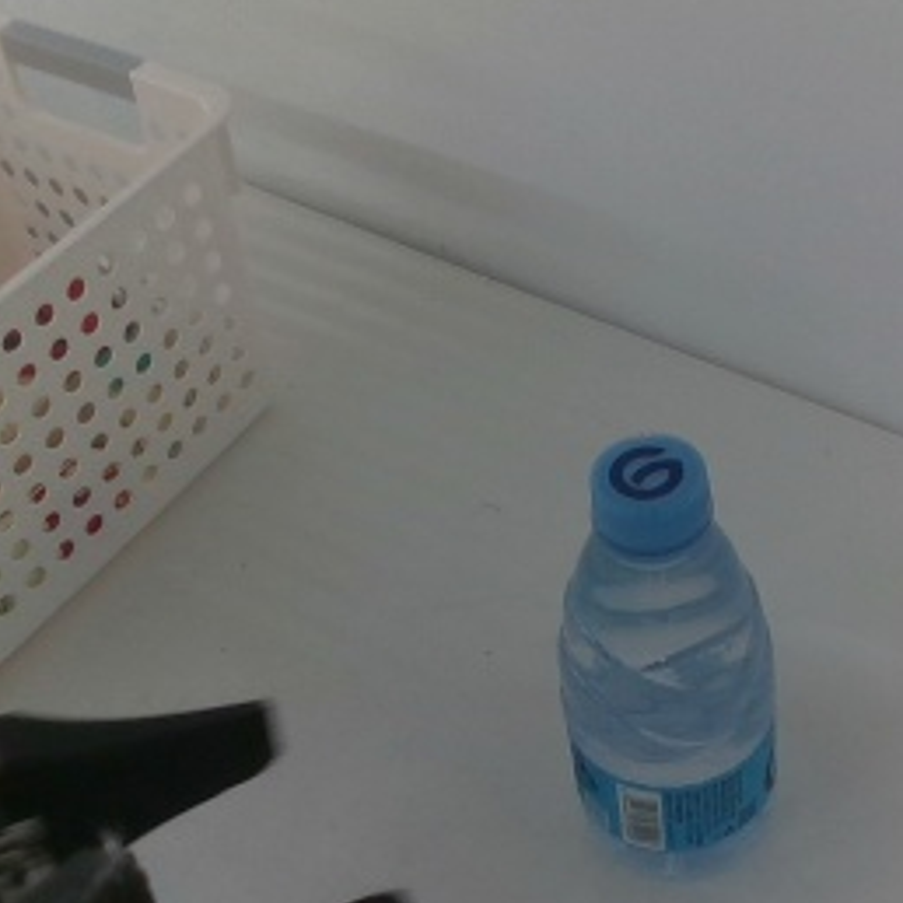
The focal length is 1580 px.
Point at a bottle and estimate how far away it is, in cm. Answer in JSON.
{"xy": [663, 642], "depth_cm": 43.0}
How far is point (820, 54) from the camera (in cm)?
54.7
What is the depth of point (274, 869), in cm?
53.6
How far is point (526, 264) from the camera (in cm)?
73.1
